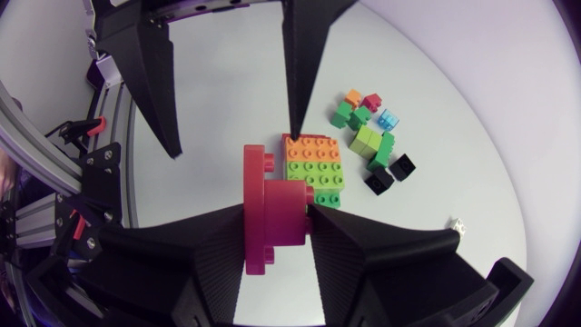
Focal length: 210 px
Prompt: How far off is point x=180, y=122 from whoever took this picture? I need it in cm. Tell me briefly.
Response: Approximately 30.2 cm.

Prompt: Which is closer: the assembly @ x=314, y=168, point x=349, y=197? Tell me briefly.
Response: The assembly @ x=314, y=168, I think.

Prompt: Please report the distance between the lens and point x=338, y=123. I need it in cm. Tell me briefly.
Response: Maybe 31.8 cm.

